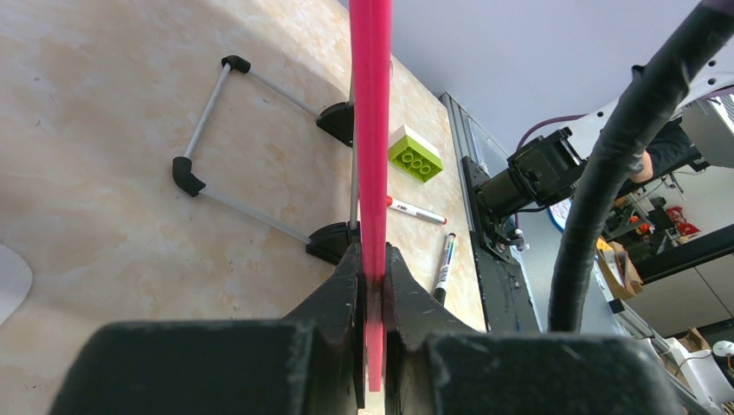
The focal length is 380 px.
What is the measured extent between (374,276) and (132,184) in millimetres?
166

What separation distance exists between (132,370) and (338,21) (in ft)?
2.011

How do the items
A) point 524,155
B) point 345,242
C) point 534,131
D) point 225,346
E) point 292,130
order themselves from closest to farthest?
point 225,346 < point 345,242 < point 292,130 < point 524,155 < point 534,131

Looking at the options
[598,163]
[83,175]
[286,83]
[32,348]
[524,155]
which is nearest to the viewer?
[598,163]

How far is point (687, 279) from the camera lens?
3.624 m

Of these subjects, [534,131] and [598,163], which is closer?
[598,163]

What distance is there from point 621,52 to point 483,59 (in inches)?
10.45

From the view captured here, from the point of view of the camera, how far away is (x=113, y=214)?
0.619 feet

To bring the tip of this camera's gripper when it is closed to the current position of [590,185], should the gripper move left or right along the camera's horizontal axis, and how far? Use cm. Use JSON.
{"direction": "right", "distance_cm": 4.8}

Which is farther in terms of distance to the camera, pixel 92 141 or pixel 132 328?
pixel 92 141

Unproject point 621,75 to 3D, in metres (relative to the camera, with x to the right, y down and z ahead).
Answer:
(0.503, -0.268, 0.751)

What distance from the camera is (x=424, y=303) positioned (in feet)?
0.303

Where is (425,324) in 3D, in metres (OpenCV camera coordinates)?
(0.011, 0.025, 0.079)

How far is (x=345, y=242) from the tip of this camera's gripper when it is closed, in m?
0.126

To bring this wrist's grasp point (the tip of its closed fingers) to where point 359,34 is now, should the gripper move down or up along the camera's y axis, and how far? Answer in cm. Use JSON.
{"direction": "up", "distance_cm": 4.7}

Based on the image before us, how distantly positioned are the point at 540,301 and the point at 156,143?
517 millimetres

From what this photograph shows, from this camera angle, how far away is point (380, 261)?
107 mm

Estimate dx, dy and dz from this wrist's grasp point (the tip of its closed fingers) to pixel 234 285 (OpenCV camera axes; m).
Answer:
(-0.081, 0.026, 0.067)

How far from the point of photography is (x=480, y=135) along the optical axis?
2.645ft

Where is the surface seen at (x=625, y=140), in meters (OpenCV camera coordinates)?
(0.051, -0.013, 0.074)

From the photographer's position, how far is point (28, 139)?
0.179 metres

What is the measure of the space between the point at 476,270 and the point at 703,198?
4.762m

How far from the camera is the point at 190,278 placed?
0.200 metres

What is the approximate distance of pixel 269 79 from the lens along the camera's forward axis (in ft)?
1.156

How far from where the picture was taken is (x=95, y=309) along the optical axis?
0.534ft

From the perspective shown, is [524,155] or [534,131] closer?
[524,155]

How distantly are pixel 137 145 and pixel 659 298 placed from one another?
479.5 centimetres
